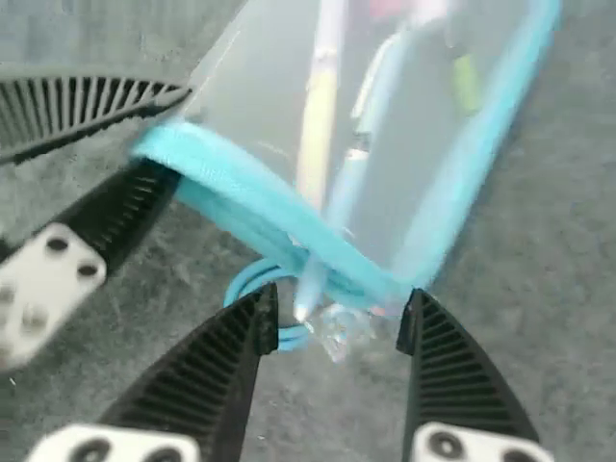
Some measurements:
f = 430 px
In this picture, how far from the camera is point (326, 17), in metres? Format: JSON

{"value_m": 0.226}

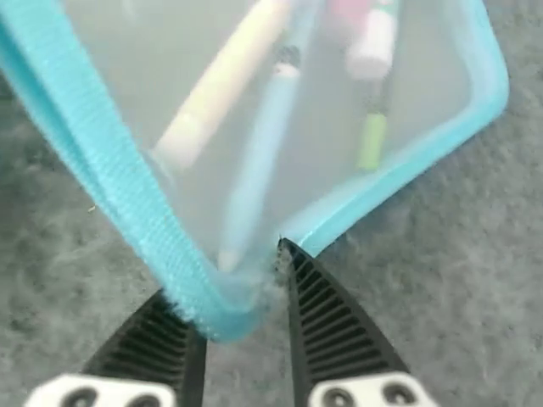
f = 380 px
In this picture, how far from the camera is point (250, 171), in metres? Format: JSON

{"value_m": 0.157}

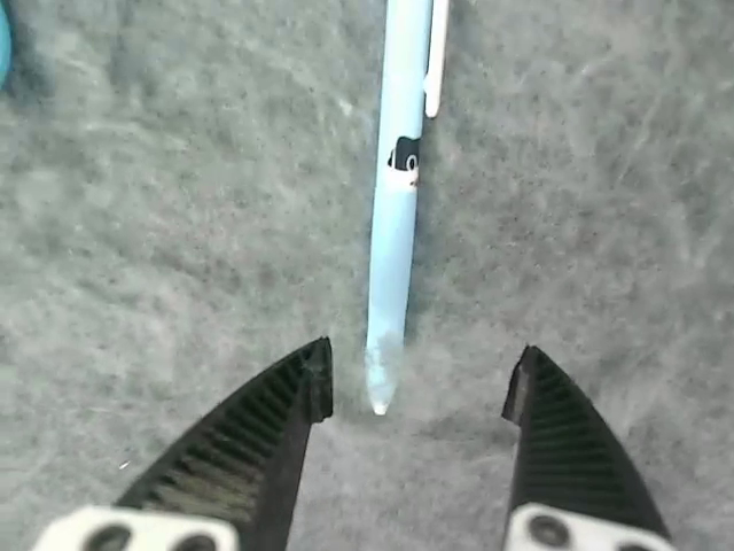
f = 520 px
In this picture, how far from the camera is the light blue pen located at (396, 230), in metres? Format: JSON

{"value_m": 0.143}

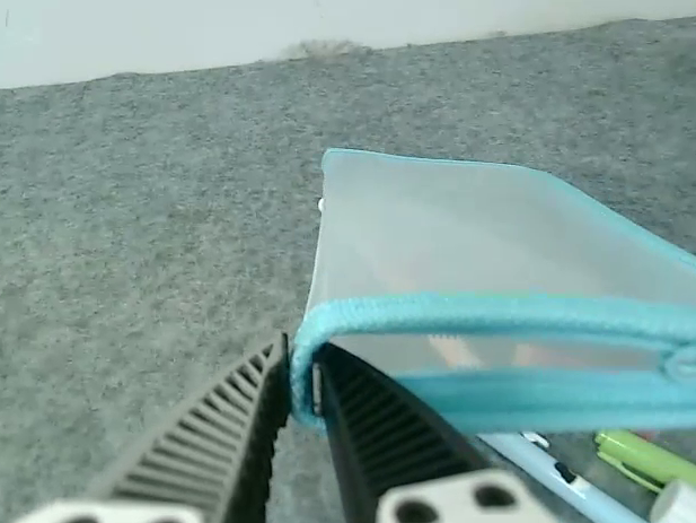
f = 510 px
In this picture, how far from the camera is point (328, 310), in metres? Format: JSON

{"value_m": 0.117}

